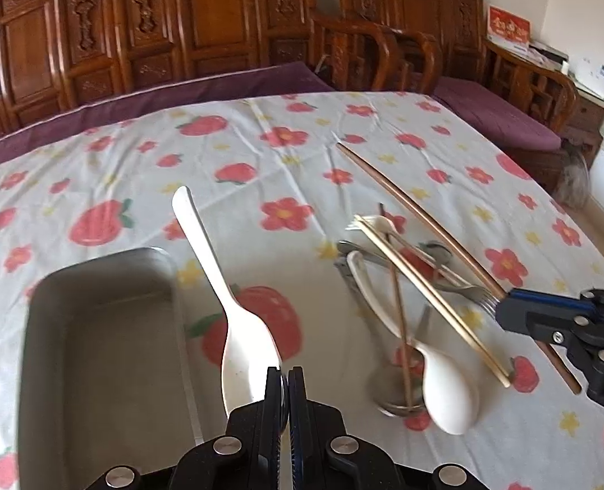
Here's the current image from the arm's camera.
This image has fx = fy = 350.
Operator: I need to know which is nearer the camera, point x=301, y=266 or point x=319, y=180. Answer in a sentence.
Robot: Point x=301, y=266 is the nearer one.
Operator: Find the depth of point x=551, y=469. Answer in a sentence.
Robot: The depth is 17.3 cm.
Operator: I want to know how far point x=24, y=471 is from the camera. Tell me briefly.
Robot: About 11.8 cm.
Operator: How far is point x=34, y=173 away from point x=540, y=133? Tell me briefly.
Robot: Estimated: 134.9 cm.
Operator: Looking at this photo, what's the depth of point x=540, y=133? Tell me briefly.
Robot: Roughly 91.9 cm from the viewpoint.
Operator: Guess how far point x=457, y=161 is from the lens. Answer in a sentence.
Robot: Its depth is about 47.7 cm.
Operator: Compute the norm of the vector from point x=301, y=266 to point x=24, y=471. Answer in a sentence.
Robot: I get 27.2 cm.
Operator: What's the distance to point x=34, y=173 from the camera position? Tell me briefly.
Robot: 43.8 cm.
